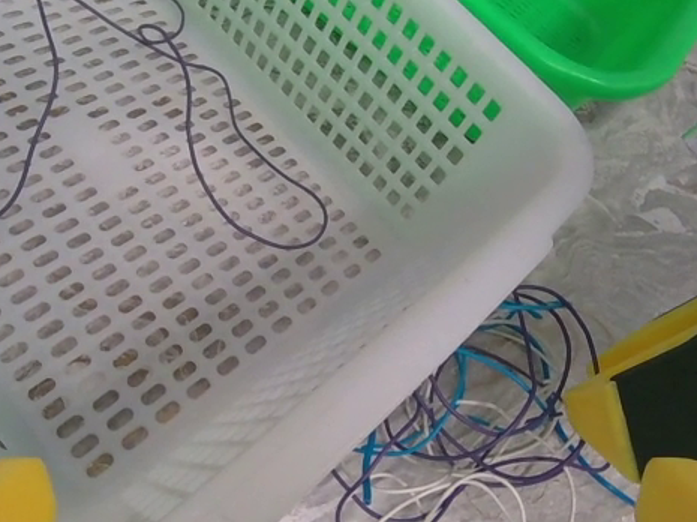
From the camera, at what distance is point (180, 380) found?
244 mm

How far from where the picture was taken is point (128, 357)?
242 millimetres

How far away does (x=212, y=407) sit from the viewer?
24.5 cm

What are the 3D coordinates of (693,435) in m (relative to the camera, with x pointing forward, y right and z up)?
(0.179, 0.105, -0.053)

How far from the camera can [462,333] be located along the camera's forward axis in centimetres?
18.0

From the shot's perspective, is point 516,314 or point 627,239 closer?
point 516,314

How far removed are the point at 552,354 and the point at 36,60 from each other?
0.308m

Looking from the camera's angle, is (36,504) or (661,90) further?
(661,90)

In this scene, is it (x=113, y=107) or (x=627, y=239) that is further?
(x=627, y=239)

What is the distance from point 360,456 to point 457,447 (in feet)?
0.158

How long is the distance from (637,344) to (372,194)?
14.3cm

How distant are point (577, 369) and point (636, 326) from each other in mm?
56

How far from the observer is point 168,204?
280 millimetres

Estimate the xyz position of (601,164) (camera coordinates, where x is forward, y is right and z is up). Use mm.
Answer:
(401, 171, 65)

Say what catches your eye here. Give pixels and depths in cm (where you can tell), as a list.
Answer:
- green basket (660, 15)
- white basket (508, 254): 19.9 cm

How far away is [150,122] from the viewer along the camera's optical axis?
29.9cm

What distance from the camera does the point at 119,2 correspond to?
329 millimetres

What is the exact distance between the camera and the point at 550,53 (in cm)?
27.4
